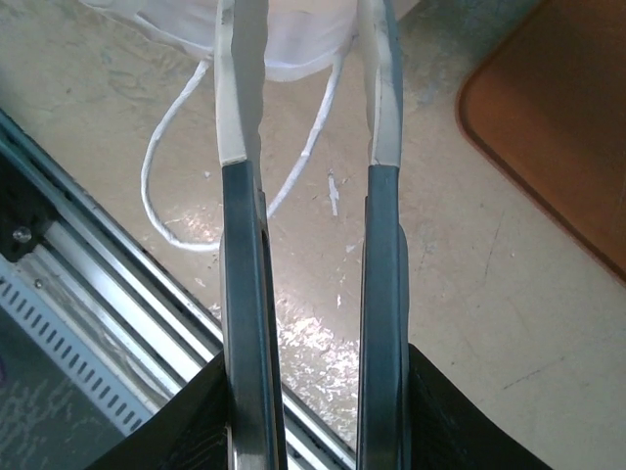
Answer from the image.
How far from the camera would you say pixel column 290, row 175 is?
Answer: around 12.4 inches
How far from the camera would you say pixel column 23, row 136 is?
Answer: around 14.3 inches
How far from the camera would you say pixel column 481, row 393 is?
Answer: around 11.9 inches
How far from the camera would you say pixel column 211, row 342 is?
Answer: around 13.5 inches
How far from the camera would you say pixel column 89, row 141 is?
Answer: around 13.7 inches
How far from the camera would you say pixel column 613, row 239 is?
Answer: around 10.7 inches
